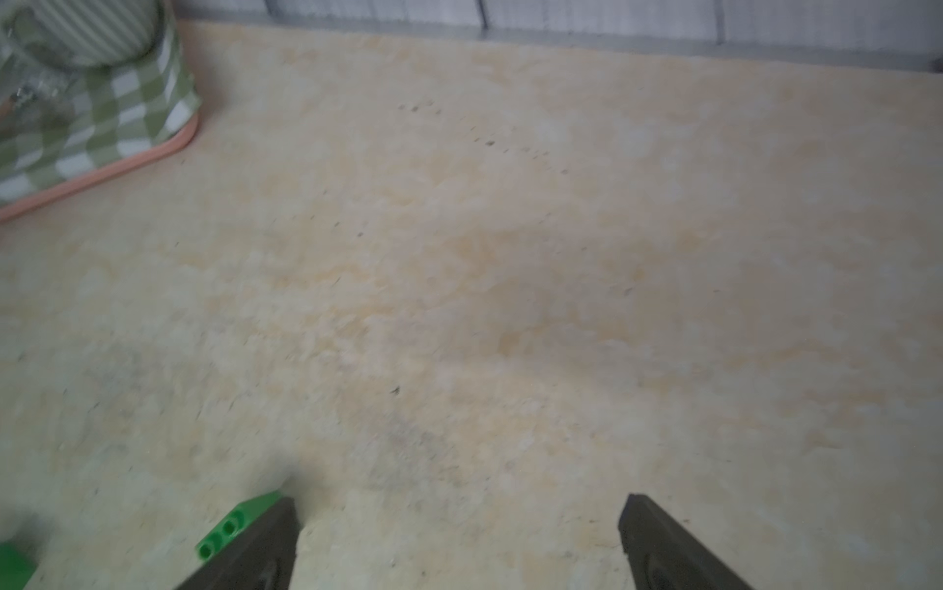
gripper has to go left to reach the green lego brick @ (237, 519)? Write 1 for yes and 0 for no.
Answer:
1
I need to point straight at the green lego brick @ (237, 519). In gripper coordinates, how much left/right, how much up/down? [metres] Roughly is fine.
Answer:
The gripper should go 0.13 metres left and 0.10 metres down.
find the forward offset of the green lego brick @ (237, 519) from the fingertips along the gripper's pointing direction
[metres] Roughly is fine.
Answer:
Around 0.06 metres to go.
